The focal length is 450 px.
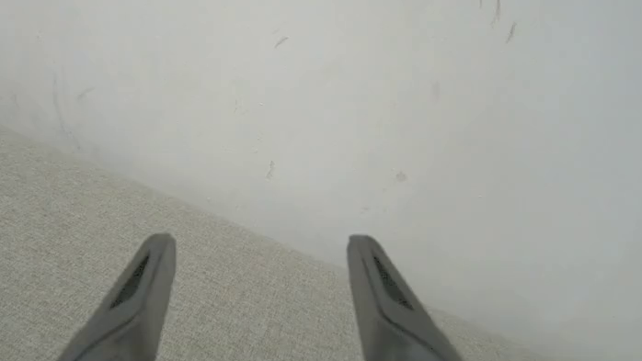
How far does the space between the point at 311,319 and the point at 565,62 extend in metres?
0.285

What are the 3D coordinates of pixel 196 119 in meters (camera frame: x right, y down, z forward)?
(-0.133, -0.064, 0.472)

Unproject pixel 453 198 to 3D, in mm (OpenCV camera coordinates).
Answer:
(124, 18, 453)

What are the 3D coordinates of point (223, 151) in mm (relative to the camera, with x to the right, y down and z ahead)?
(-106, -31, 481)

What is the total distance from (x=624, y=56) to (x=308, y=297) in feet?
0.995

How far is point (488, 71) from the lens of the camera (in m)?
0.397

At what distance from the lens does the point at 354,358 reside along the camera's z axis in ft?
0.895

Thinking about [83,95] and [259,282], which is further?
[83,95]

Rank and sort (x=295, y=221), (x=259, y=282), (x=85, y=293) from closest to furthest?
(x=85, y=293) → (x=259, y=282) → (x=295, y=221)

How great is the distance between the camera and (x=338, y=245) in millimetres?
502

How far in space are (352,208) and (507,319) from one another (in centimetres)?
20.0

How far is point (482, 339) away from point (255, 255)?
182mm

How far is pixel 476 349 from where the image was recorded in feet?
1.121

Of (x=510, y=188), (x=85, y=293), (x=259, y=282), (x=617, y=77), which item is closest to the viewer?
(x=85, y=293)

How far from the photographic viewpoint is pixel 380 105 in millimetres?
428

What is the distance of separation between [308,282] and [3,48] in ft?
1.476

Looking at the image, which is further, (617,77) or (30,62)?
(30,62)

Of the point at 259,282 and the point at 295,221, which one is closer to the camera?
the point at 259,282

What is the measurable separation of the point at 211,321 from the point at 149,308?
17.8cm

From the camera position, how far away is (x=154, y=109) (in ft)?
1.564

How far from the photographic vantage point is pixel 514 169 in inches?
16.89

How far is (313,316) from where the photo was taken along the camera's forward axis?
0.293 m

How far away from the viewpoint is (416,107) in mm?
422
